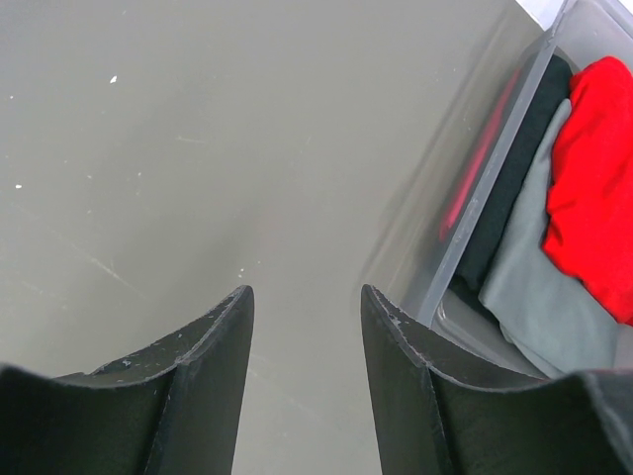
> Relative to the TCP, is the cloth located at column 587, row 242 off to the right?
Yes.
> How much approach distance remains between the fingertips and the cloth located at column 587, row 242?
137 mm.
